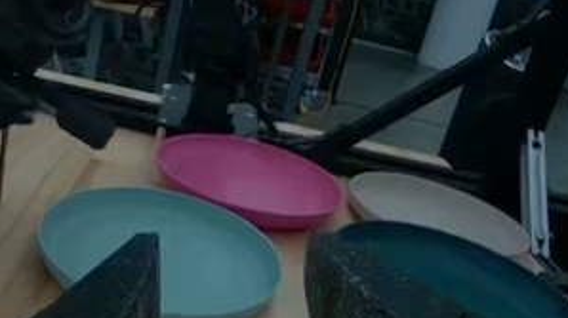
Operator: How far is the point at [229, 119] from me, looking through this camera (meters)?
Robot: Around 0.745 meters.
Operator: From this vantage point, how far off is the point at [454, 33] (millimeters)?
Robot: Around 5167 millimeters.
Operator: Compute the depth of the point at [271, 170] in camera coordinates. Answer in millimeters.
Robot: Around 671 millimeters.
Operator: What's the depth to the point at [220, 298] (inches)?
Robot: Around 16.9 inches.
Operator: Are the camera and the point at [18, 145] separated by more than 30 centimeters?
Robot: Yep.
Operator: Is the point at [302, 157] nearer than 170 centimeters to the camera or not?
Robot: Yep.
